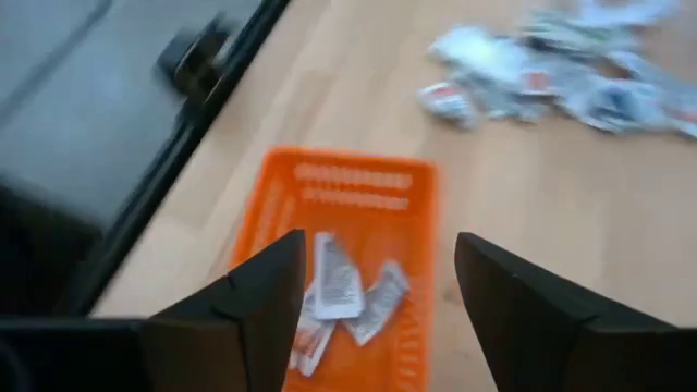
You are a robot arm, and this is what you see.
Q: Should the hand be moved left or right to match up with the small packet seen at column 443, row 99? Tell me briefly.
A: Right!
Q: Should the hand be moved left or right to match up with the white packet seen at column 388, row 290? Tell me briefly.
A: Right!
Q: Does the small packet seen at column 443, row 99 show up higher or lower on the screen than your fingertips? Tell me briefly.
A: In the camera image, the small packet seen at column 443, row 99 appears higher than the fingertips.
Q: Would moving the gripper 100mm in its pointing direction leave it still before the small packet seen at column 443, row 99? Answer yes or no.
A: yes
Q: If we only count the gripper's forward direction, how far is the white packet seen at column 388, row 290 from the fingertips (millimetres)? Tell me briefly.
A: Approx. 100mm.
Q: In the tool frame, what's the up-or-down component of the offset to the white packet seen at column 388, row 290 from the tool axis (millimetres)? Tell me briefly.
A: 83mm down relative to the gripper axis.
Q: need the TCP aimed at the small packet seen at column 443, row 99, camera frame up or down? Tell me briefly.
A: Up from the camera's view.
